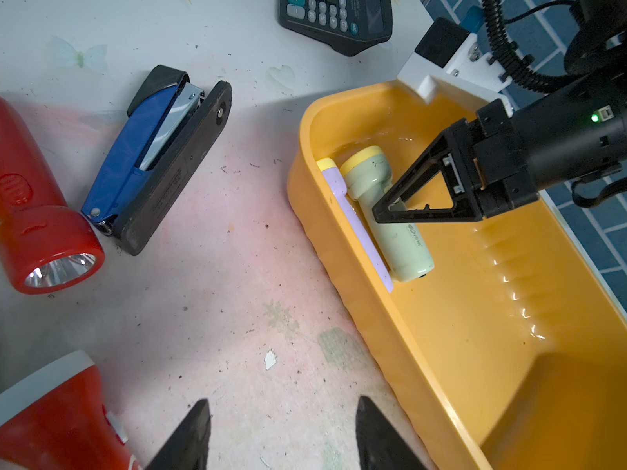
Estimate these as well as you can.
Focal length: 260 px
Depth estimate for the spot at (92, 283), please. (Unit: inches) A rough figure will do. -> 6
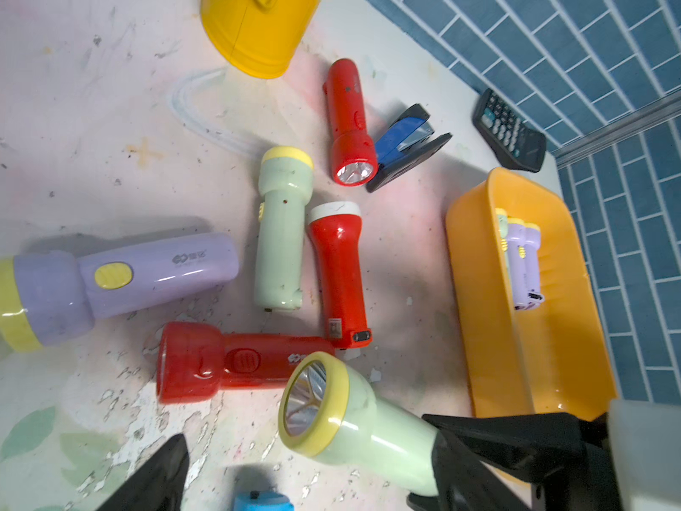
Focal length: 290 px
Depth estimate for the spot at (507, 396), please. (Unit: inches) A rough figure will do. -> 12
